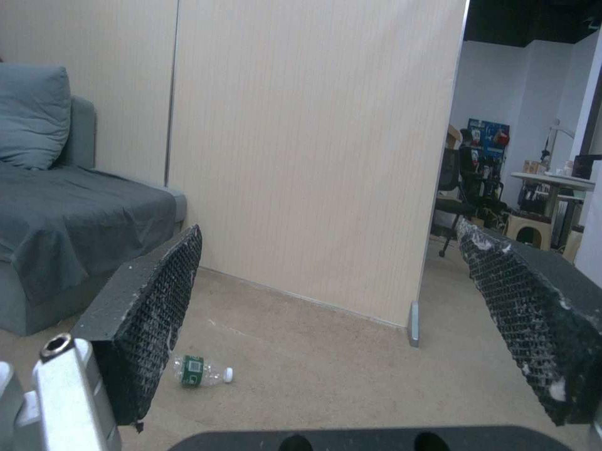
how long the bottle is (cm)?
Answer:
16.1
